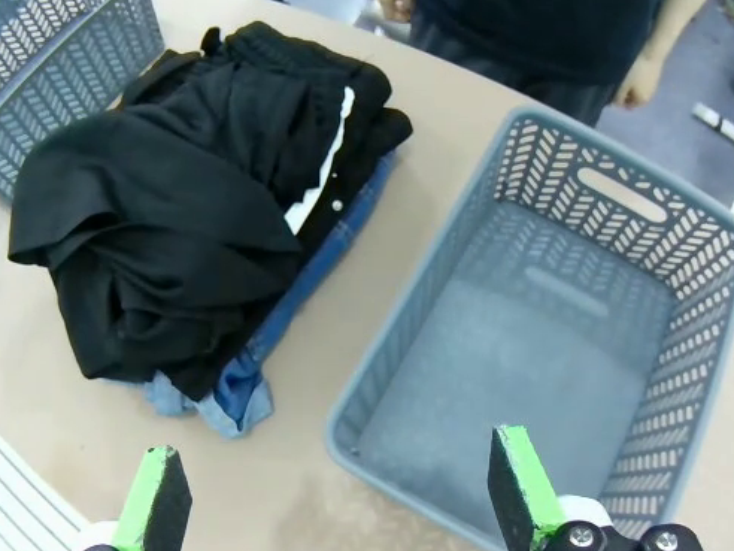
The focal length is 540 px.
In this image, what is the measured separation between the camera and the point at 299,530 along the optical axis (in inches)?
15.67

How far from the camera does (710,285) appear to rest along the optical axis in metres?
0.391

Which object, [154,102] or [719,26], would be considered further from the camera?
[719,26]

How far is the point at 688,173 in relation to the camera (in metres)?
1.557

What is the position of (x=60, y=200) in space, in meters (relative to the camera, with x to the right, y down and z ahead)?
(-0.225, -0.058, 0.355)

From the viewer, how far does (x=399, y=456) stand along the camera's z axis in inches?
16.39

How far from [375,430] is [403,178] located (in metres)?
0.242

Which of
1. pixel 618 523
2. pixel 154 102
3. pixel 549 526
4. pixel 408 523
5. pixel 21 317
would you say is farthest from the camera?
pixel 21 317

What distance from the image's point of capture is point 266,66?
42.0cm

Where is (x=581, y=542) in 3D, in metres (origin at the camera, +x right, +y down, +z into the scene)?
(0.041, 0.050, 0.088)

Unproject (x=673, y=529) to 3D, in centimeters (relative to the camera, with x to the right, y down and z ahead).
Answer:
(6.1, 4.9, 8.7)

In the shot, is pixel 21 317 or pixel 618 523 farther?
pixel 21 317

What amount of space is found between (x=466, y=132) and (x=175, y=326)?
0.351m

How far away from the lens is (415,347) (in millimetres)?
451

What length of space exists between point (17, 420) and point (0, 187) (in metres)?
0.248

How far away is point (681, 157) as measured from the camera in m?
1.585

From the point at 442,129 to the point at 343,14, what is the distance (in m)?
1.544

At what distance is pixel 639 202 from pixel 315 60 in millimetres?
338

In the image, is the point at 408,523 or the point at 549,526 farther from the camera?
the point at 408,523

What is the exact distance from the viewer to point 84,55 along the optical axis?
19.75 inches

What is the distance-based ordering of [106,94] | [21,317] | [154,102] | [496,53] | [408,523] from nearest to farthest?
[408,523]
[154,102]
[21,317]
[106,94]
[496,53]

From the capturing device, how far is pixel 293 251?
0.389m

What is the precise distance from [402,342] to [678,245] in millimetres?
256
